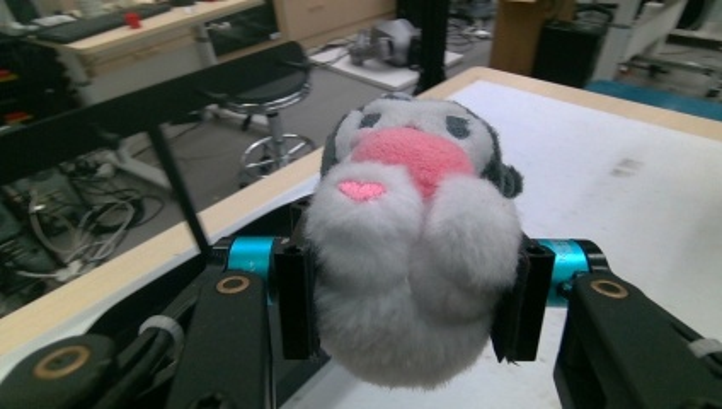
Query: How far does the spot at column 455, row 297 lie from the point of view of this shot?
Result: 71 mm
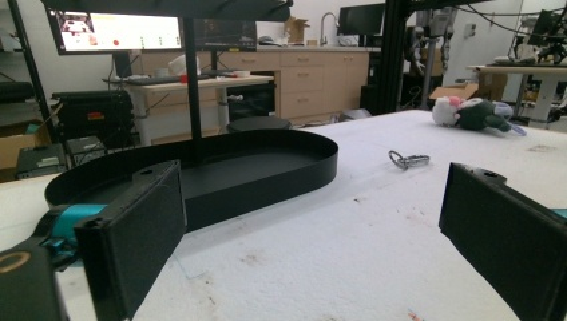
Query: How far does the spot at column 56, row 76 lie from the point of view of this shot?
Result: 2457 mm
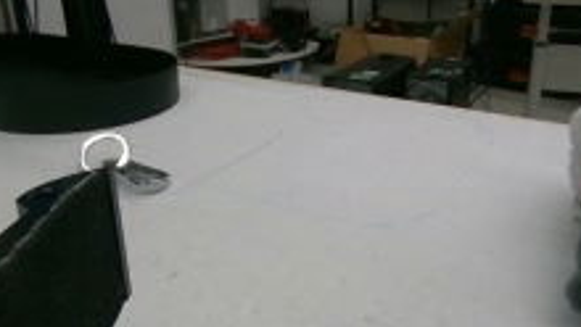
Query: How far does the spot at column 373, row 230 lie from the point of view of this shot?
Result: 270 mm
